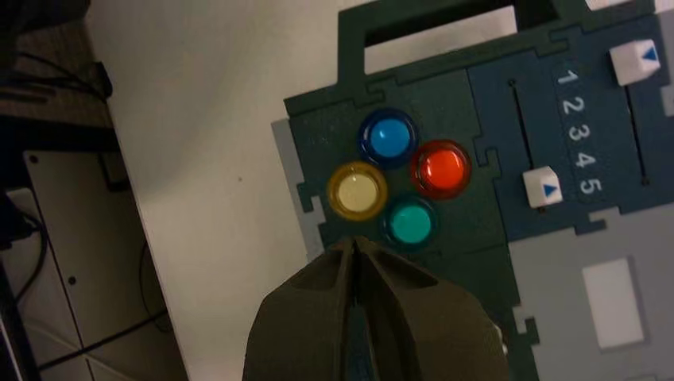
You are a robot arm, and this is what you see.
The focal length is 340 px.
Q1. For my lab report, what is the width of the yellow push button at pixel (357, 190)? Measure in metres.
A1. It measures about 0.032 metres.

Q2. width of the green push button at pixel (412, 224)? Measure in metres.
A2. Around 0.022 metres across.

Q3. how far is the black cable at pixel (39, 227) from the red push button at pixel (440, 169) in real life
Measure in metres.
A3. approx 0.426 metres

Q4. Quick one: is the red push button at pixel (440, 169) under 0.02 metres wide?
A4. No.

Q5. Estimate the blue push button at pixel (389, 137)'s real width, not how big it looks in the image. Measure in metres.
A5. Somewhere near 0.021 metres.

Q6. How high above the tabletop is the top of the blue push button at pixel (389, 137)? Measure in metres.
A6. It reaches 0.095 metres.

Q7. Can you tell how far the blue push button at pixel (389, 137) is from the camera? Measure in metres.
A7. About 0.176 metres.

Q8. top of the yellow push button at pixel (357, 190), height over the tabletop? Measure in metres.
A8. It reaches 0.093 metres.

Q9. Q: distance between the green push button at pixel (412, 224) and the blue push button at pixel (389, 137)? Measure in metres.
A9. ~0.047 metres

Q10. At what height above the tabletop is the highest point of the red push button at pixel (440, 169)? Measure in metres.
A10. It reaches 0.094 metres.

